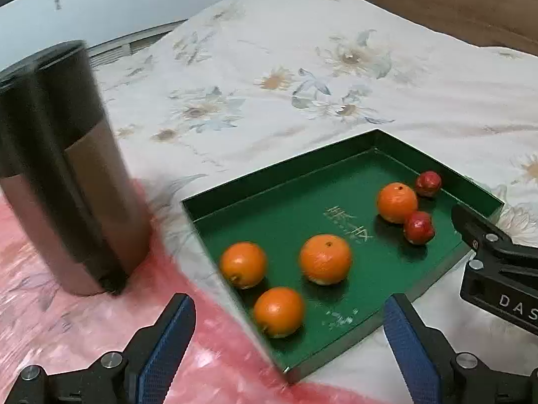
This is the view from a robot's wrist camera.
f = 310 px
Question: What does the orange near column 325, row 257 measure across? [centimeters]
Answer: 4.4 cm.

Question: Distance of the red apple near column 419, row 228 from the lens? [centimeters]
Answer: 27.7 cm.

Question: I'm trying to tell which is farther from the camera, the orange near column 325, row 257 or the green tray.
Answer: The green tray.

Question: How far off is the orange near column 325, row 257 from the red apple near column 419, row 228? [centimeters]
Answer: 10.4 cm.

